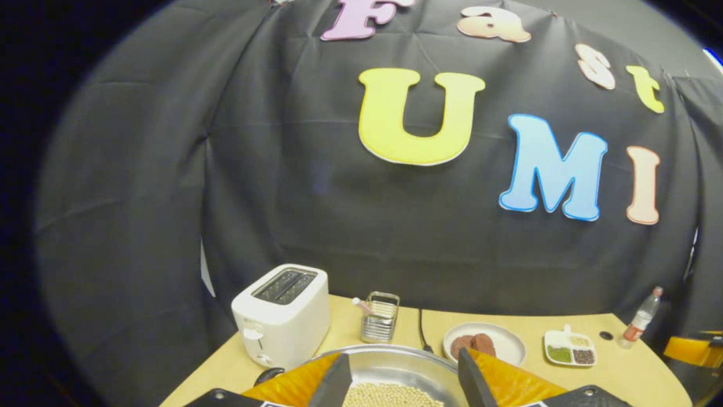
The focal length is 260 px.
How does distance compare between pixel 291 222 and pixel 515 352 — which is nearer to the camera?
pixel 515 352

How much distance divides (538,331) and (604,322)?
1.088 ft

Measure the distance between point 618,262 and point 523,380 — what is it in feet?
3.101

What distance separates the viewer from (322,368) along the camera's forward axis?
0.109 meters

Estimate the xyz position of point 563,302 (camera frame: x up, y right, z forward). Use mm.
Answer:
(-360, 661, 570)

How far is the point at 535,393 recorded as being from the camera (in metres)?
0.055

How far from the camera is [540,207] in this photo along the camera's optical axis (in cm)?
58.3

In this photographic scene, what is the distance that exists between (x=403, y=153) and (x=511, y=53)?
1.708 feet

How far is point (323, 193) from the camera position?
2.309ft

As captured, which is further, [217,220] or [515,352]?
[217,220]

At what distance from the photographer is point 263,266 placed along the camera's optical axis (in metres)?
0.768

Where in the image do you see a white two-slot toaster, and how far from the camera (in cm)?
(282,317), 35.8 cm

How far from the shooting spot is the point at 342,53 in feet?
2.135

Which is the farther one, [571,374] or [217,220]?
[217,220]

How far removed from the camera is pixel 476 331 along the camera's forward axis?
516mm

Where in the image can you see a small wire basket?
(380, 317)

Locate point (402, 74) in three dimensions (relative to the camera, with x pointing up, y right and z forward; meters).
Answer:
(0.419, 0.094, 0.619)

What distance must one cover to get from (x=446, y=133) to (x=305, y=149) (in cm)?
38.9

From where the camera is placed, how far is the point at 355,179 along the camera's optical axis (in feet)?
2.236
